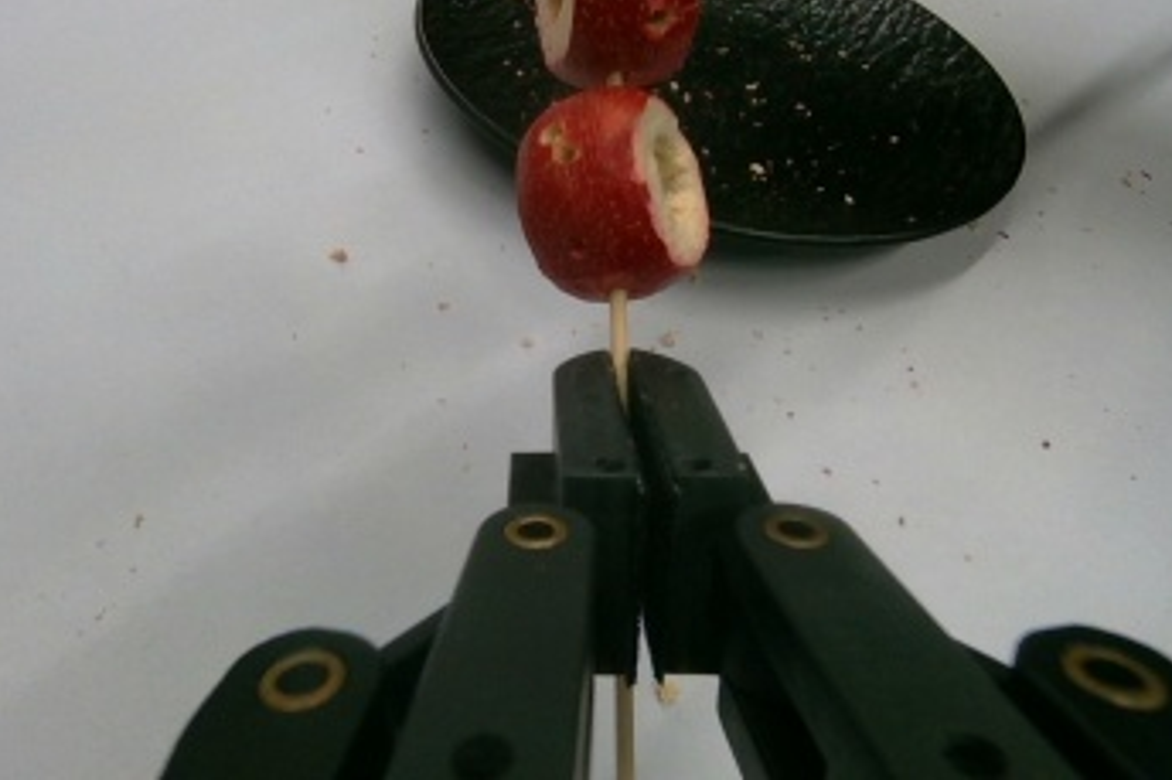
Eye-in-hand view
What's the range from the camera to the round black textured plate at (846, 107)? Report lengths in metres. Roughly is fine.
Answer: 0.26 metres
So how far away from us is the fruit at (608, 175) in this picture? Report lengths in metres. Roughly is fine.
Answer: 0.09 metres
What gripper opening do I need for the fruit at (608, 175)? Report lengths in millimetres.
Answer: 24 millimetres
